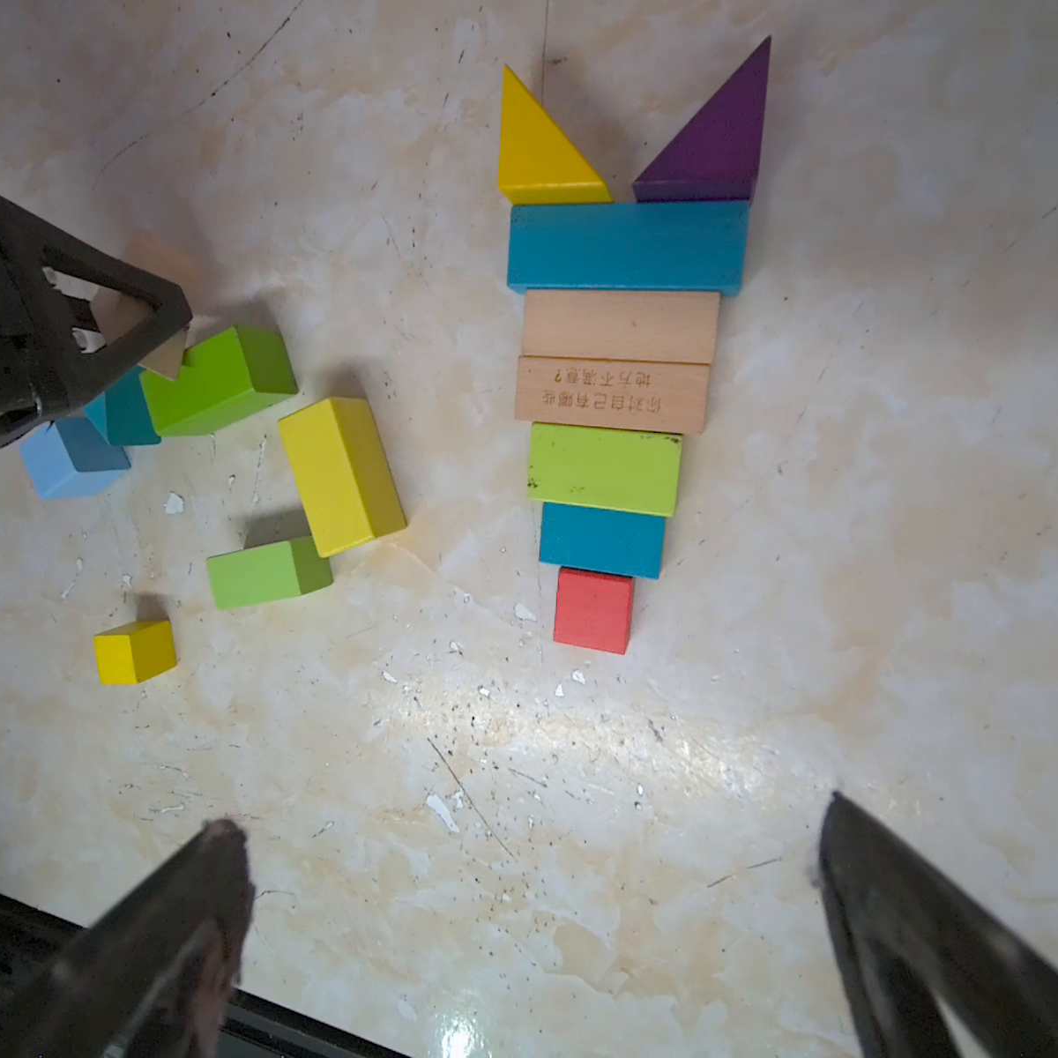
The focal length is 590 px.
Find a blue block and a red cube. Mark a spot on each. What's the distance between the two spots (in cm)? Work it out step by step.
Blue block: at (629, 244), depth ≈ 22.2 cm
Red cube: at (593, 597), depth ≈ 24.1 cm
Difference in the image plane ≈ 12.6 cm
Depth difference = 24.1 − 22.2 = 1.9 cm
Straight-line distance = √(difference in the image plane² + depth difference²) = √(12.6² + 1.9²) = 12.7 cm
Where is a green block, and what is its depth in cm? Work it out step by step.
Position in the image: (593, 468)
Edges: (529, 463), (678, 476)
Span in the image = √((678 − 529)² + (476 − 463)²) = 150 px
Actual span ≈ 5.9 cm
Distance from the camera = focal length × actual span / span in the image = 590 × 5.9 / 150 = 23.2 cm
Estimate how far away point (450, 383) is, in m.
0.266
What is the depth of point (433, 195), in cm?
26.0
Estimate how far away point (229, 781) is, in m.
0.328
